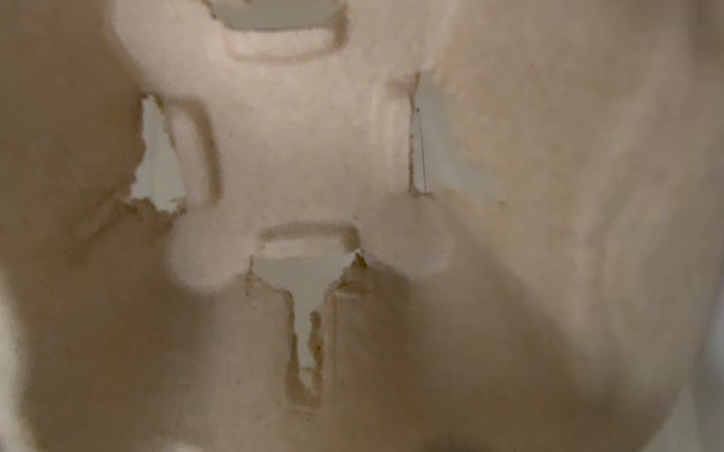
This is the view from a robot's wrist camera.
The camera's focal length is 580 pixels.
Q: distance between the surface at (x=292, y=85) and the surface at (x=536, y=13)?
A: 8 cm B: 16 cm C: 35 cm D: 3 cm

D: 3 cm

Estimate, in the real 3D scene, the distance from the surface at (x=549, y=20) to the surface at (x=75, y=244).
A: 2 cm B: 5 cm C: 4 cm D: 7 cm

D: 7 cm

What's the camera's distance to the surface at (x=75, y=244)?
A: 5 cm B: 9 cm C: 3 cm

B: 9 cm

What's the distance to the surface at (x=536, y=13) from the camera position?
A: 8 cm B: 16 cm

A: 8 cm

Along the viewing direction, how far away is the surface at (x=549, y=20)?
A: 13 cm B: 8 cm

B: 8 cm

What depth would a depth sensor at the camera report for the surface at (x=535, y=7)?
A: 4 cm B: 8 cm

B: 8 cm

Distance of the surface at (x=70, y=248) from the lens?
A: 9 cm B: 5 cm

A: 9 cm

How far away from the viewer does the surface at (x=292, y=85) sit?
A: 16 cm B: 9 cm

B: 9 cm

